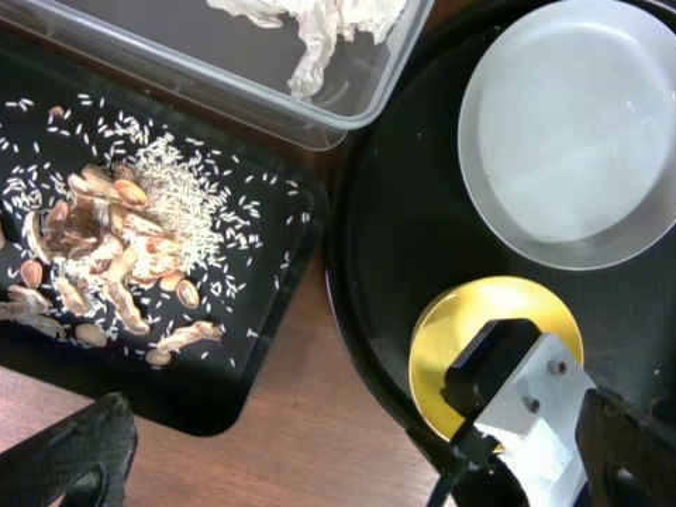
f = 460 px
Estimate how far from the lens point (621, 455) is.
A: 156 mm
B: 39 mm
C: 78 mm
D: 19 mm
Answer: C: 78 mm
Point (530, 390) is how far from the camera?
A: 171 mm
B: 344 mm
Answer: A: 171 mm
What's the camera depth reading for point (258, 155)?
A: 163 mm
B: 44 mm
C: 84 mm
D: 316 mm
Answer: D: 316 mm
